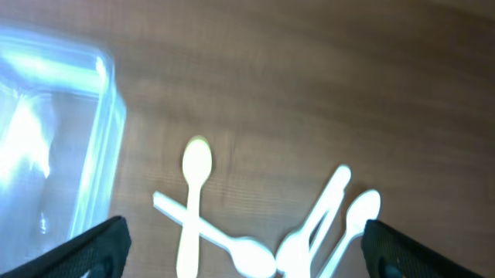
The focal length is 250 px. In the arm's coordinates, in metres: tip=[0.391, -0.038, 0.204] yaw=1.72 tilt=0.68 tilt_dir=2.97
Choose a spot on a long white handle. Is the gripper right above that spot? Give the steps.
Long white handle: pixel (165, 205)
Spot straight below the gripper: (200, 204)
Gap right in the picture ≈ -0.040 m
Gap up in the picture ≈ -0.001 m
Picture right, in the arm's axes = (cos(yaw), sin(yaw)) = (cos(1.72), sin(1.72)) = (-0.149, 0.989)
Picture up, in the arm's axes = (-sin(yaw), cos(yaw)) = (-0.989, -0.149)
Move = gap right × picture right + gap up × picture up = -0.040 × (-0.149, 0.989) + (-0.001) × (-0.989, -0.149) = (0.007, -0.039) m
Goal = tip + move = (0.391, -0.038) + (0.007, -0.039) = (0.398, -0.077) m
Length of the move = √(0.007² + (-0.039)²) = 0.040 m
Lined up (within 0.02 m)? 0.040 ≥ 0.02, so no
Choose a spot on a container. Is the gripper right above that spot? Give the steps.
Container: pixel (63, 106)
Spot straight below the gripper: (200, 204)
Gap right in the picture ≈ -0.160 m
Gap up in the picture ≈ 0.107 m
Picture right, in the arm's axes = (cos(yaw), sin(yaw)) = (cos(1.72), sin(1.72)) = (-0.149, 0.989)
Picture up, in the arm's axes = (-sin(yaw), cos(yaw)) = (-0.989, -0.149)
Move = gap right × picture right + gap up × picture up = -0.160 × (-0.149, 0.989) + 0.107 × (-0.989, -0.149) = (-0.082, -0.174) m
Goal = tip + move = (0.391, -0.038) + (-0.082, -0.174) = (0.309, -0.212) m
Length of the move = √((-0.082)² + (-0.174)²) = 0.192 m
Lined up (within 0.02 m)? 0.192 ≥ 0.02, so no
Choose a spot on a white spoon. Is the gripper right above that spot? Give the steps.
White spoon: pixel (251, 255)
Spot straight below the gripper: (200, 204)
Gap right in the picture ≈ 0.063 m
Gap up in the picture ≈ -0.059 m
Picture right, in the arm's axes = (cos(yaw), sin(yaw)) = (cos(1.72), sin(1.72)) = (-0.149, 0.989)
Picture up, in the arm's axes = (-sin(yaw), cos(yaw)) = (-0.989, -0.149)
Move = gap right × picture right + gap up × picture up = 0.063 × (-0.149, 0.989) + (-0.059) × (-0.989, -0.149) = (0.049, 0.071) m
Goal = tip + move = (0.391, -0.038) + (0.049, 0.071) = (0.440, 0.033) m
Length of the move = √(0.049² + 0.071²) = 0.086 m
Lined up (within 0.02 m)? 0.086 ≥ 0.02, so no
